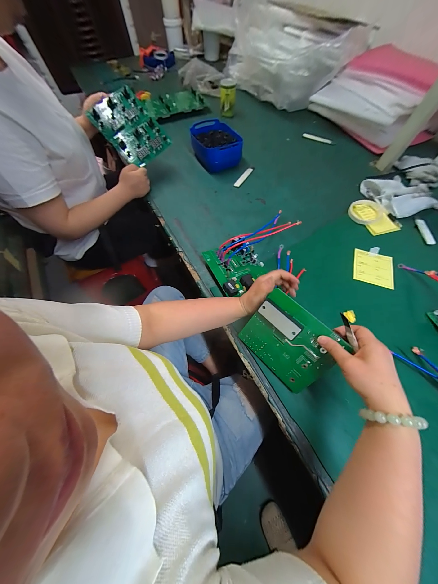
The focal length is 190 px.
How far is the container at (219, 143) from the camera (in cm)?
72.1
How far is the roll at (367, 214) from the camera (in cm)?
57.7
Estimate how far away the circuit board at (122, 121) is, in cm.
61.2
